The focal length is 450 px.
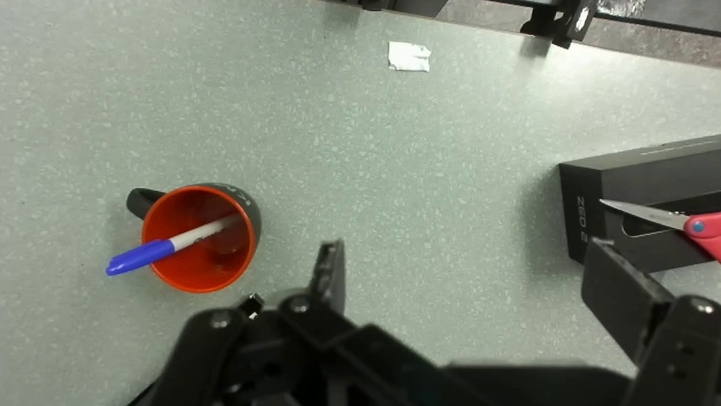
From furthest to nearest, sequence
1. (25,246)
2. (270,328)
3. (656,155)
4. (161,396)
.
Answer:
(25,246)
(656,155)
(270,328)
(161,396)

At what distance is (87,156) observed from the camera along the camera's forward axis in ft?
1.464

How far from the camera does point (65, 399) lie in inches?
19.01

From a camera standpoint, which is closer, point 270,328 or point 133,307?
point 270,328

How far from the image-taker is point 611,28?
1.099 m

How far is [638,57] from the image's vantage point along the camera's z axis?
448 millimetres

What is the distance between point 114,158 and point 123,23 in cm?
12.6

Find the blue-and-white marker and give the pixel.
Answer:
(172, 245)

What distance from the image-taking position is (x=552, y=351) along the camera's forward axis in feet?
1.613

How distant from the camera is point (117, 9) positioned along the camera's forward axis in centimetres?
42.7

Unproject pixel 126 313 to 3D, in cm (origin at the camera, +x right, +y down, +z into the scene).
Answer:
(-23.8, 11.3, 47.1)

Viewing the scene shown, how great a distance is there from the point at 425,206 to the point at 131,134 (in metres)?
0.297

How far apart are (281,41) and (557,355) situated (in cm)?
43.7

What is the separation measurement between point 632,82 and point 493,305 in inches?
10.54

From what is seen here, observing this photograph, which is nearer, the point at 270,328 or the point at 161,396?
the point at 161,396

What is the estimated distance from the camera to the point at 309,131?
449 millimetres

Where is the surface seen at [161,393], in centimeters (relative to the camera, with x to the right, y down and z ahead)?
(-3.7, 3.6, 8.7)

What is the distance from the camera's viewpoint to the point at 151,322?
1.553 feet
